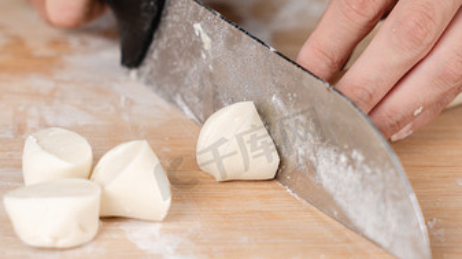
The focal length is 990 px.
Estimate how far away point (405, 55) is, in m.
0.406
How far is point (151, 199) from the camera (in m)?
0.387
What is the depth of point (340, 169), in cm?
39.5
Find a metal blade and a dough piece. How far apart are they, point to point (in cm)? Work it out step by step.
Metal blade: at (291, 121), depth: about 41.2 cm
Dough piece: at (55, 213), depth: about 36.9 cm
Offset across the image: about 9.7 cm
Depth offset = 41.2 - 36.9 = 4.3 cm
Distance = sqrt(offset across the image^2 + depth offset^2) = sqrt(9.7^2 + 4.3^2) = 10.6 cm
